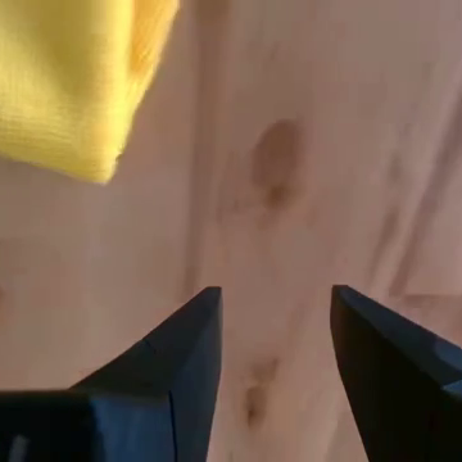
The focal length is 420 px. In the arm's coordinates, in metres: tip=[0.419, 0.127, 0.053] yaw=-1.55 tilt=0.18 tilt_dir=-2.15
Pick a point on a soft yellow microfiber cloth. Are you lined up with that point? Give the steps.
Soft yellow microfiber cloth: pixel (10, 77)
Going straight down, the gripper lands at: (243, 214)
Offset right in the picture ≈ -0.069 m
Offset up in the picture ≈ 0.051 m
Picture right, in the arm's axes = (cos(yaw), sin(yaw)) = (cos(-1.55), sin(-1.55)) = (0.021, -1.000)
Picture up, in the arm's axes = (-sin(yaw), cos(yaw)) = (1.000, 0.021)
Move = offset right × picture right + offset up × picture up = -0.069 × (0.021, -1.000) + 0.051 × (1.000, 0.021) = (0.050, 0.070) m
Goal = tip + move = (0.419, 0.127) + (0.050, 0.070) = (0.469, 0.197) m
Length of the move = √(0.050² + 0.070²) = 0.086 m
Lined up (within 0.02 m)? 0.086 ≥ 0.02, so no
